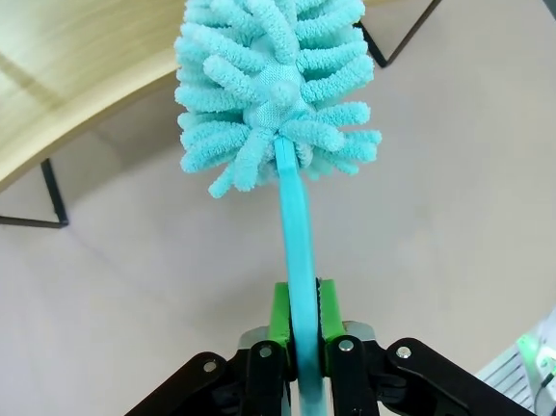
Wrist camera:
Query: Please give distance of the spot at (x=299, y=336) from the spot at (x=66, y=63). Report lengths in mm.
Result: Roughly 197 mm in a straight line.
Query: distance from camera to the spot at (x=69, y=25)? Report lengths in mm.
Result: Close to 166 mm.
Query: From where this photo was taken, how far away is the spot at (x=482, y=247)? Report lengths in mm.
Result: Depth: 364 mm.
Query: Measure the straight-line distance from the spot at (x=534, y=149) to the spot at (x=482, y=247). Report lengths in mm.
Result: Close to 169 mm.
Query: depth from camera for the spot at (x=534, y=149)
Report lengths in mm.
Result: Close to 382 mm.
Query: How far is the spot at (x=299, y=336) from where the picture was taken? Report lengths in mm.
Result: The spot at (x=299, y=336) sits about 113 mm away.
